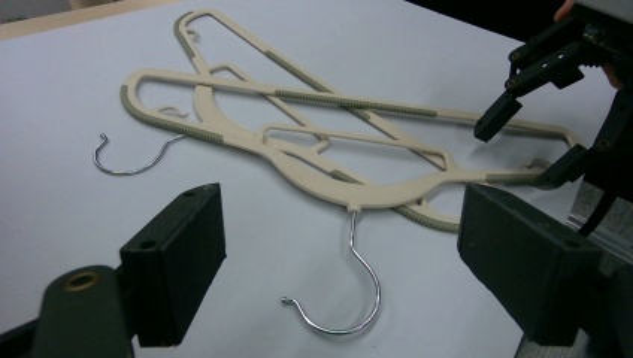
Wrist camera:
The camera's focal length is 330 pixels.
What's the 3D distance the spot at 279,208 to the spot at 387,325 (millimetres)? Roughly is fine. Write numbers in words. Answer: Ninety-six millimetres
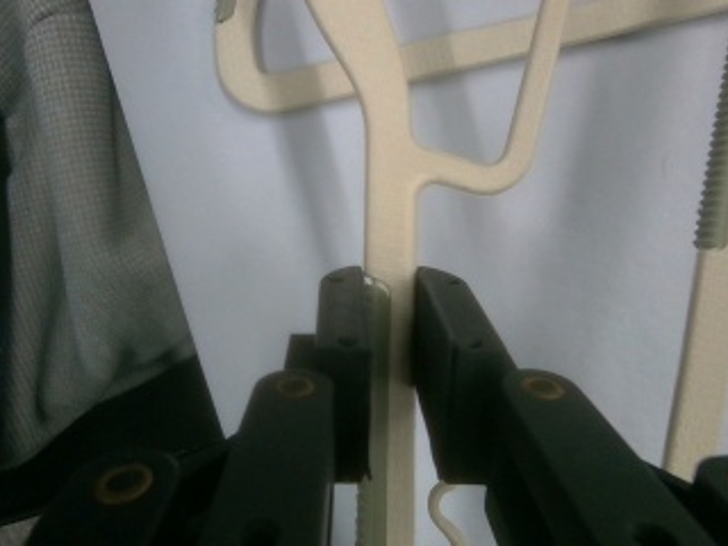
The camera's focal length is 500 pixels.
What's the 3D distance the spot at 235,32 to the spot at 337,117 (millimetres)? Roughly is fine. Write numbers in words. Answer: Forty-one millimetres
